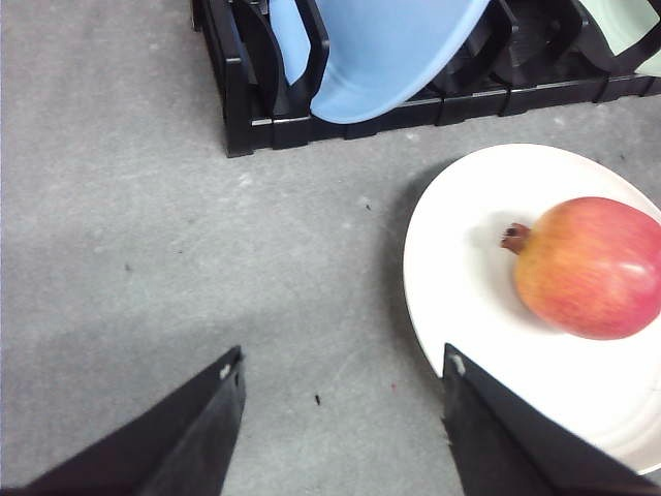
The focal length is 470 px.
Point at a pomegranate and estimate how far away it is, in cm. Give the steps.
Location: (589, 262)
Edge pixels: (580, 197), (580, 335)
Size in the image = 335 - 197 = 138 px
Actual size ≈ 7.3 cm
Depth = focal length · actual size / size in the image = 470 · 7.3 / 138 = 24.9 cm
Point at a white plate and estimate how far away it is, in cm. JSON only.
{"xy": [597, 388], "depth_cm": 28.3}
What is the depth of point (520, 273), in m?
0.265
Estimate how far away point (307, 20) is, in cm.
26.6
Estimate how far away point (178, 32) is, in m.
0.335
